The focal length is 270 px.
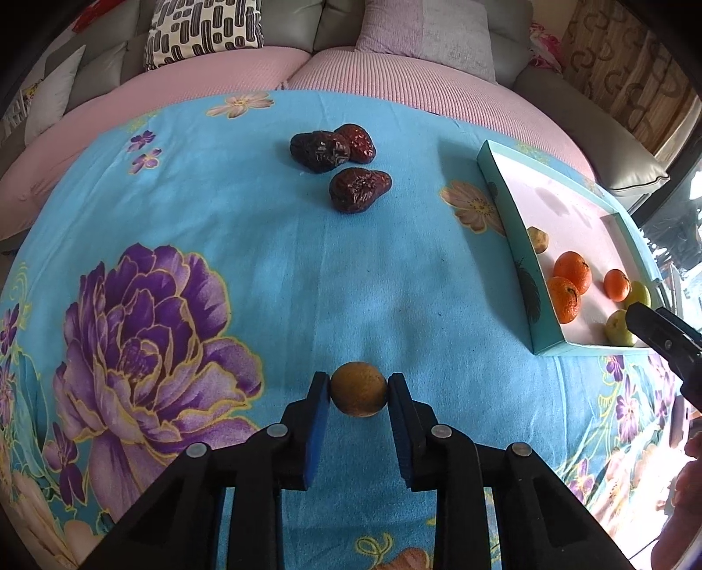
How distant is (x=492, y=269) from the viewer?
0.185 meters

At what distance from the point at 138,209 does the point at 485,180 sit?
0.337 m

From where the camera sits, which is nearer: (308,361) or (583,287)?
(308,361)

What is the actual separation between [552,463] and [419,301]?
15.1 centimetres

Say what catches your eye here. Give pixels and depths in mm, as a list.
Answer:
- small round brown fruit [359, 389]: 106 mm
- blue floral cloth [220, 219]: 169 mm

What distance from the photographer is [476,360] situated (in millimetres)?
151

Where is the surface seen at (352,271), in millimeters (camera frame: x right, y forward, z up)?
(-2, 165, 23)

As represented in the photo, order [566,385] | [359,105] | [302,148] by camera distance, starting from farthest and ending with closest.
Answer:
[359,105]
[302,148]
[566,385]

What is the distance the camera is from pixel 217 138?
209 millimetres

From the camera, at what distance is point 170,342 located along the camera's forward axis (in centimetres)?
12.7

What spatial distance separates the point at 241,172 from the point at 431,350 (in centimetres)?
20.3

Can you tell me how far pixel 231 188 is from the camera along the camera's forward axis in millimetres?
183

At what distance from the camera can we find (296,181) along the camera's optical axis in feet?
0.640

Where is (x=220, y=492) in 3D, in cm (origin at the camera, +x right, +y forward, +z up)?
(-4.0, 5.8, -5.3)

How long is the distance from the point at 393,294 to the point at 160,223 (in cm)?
18.2

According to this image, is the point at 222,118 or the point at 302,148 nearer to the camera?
the point at 302,148

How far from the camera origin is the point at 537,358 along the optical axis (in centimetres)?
15.9

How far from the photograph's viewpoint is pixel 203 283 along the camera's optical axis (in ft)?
0.480
